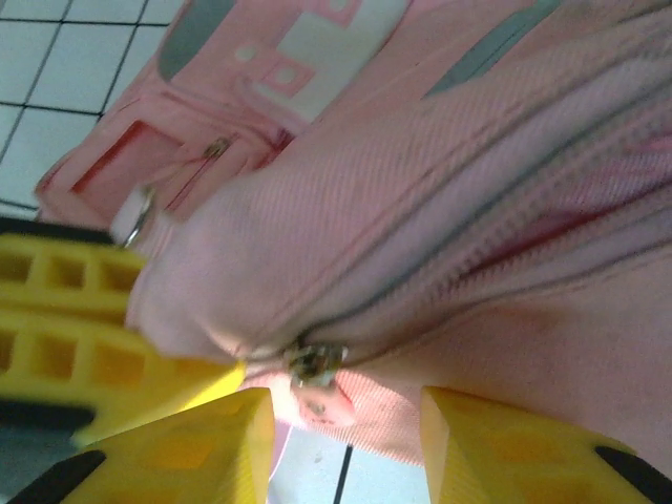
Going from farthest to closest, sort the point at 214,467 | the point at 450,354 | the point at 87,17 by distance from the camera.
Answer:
the point at 87,17, the point at 450,354, the point at 214,467

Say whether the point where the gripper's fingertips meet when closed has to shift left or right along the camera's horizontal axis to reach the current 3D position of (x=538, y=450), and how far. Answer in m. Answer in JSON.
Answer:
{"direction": "right", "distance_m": 0.031}

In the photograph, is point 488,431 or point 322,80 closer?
point 488,431

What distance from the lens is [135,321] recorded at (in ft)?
0.296

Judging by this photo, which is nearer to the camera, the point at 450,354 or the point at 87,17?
the point at 450,354

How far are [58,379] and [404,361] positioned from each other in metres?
0.071

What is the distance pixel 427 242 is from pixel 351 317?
0.020 meters

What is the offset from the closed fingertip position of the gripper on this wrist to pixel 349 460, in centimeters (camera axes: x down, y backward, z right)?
(9.2, -16.3, 0.6)

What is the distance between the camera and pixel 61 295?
0.094m

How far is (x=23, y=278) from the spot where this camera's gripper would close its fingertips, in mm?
84

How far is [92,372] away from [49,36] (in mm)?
497

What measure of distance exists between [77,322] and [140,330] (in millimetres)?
14

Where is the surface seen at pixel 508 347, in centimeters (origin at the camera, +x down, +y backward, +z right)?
(1.7, -7.8, 3.3)

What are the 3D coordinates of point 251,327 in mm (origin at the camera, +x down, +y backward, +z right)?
(13, -74, -15)

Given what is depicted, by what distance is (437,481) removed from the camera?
0.261ft

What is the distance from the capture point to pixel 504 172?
0.056 meters

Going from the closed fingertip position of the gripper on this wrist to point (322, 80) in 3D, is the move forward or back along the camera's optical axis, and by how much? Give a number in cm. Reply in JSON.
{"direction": "forward", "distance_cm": 16.6}

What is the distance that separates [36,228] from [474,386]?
11.0cm

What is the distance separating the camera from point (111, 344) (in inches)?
3.57

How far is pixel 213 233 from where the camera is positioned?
0.068 metres

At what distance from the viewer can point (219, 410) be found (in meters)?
0.079

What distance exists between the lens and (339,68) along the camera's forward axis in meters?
0.258

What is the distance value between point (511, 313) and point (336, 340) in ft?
0.107

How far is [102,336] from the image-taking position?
91 millimetres

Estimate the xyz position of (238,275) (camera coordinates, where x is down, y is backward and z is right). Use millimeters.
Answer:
(3, -68, -16)

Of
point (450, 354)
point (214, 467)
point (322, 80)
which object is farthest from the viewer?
point (322, 80)

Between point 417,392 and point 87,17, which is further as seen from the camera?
point 87,17
